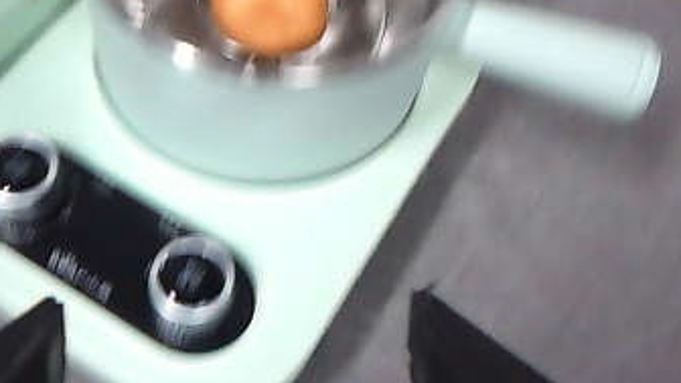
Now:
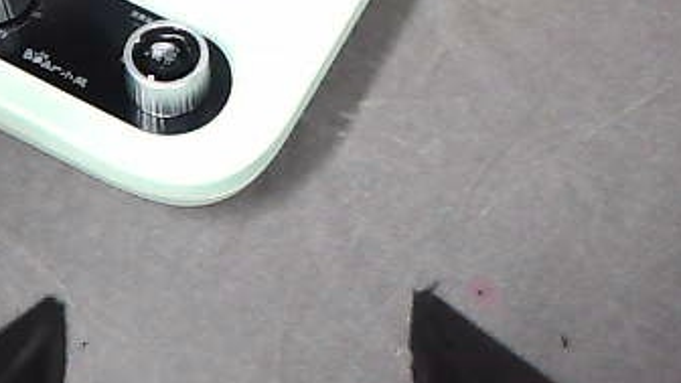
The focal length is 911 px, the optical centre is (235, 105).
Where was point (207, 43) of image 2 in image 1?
[234, 267]
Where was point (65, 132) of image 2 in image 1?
[85, 345]
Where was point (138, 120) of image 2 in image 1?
[159, 338]
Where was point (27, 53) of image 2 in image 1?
[54, 253]
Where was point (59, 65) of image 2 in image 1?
[86, 269]
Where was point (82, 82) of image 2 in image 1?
[106, 289]
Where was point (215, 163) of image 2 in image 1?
out of view
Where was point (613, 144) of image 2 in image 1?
[641, 372]
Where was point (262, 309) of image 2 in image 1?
out of view
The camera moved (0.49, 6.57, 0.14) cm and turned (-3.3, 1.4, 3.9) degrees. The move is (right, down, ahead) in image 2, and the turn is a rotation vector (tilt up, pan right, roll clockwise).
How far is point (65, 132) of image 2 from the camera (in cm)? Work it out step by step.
Same point in image 1: (85, 345)
Lens distortion: small
With the camera's turn undone = (85, 345) rotated by (3.3, -1.4, -3.9) degrees = (79, 301)
Parallax in y = 301 - 132 = 169 px
Pixels from centre = 301 - 105 = 196 px
Depth = (focal length · move down - pixels from centre · move ahead) / parallax = (911 · 6.57 - 196 · 0.14) / 169 = (5985.27 - 27.44) / 169 = 5957.83 / 169 = 35.3 cm
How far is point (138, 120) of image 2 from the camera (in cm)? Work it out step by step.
Same point in image 1: (159, 338)
Lens distortion: small
With the camera's turn undone = (159, 338) rotated by (3.3, -1.4, -3.9) degrees = (152, 289)
Parallax in y = 289 - 120 = 169 px
Pixels from centre = 289 - 105 = 184 px
Depth = (focal length · move down - pixels from centre · move ahead) / parallax = (911 · 6.57 - 184 · 0.14) / 169 = (5985.27 - 25.76) / 169 = 5959.51 / 169 = 35.3 cm
